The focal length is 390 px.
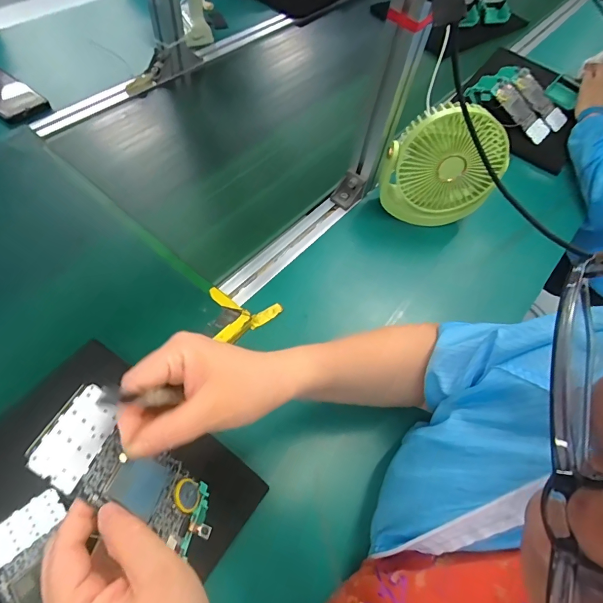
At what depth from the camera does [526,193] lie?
714 mm

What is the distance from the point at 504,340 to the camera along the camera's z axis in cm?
31.0

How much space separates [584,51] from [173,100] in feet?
3.845

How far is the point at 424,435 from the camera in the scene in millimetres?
341

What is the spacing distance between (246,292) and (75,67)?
1.052 meters

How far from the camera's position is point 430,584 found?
24.3 centimetres

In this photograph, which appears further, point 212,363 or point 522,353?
point 522,353

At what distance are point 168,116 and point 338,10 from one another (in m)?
0.562

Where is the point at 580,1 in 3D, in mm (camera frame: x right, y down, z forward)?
(828, -891, 1167)

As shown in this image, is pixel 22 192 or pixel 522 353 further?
pixel 22 192

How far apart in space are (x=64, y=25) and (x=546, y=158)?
1237mm

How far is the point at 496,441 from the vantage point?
0.932 ft

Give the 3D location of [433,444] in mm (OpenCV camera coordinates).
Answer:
(110, 119, 326)

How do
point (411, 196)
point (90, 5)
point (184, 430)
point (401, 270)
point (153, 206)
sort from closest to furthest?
point (184, 430) → point (411, 196) → point (401, 270) → point (153, 206) → point (90, 5)

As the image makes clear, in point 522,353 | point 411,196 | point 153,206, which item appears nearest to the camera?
point 522,353

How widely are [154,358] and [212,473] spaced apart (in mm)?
196

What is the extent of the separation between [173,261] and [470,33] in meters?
0.888

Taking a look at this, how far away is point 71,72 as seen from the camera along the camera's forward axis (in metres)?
1.140

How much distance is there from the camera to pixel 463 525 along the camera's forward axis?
0.815ft

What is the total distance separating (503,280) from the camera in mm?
655

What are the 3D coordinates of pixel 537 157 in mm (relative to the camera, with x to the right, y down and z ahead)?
(454, -277, 756)

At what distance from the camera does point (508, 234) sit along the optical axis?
23.87 inches

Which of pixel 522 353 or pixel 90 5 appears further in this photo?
pixel 90 5
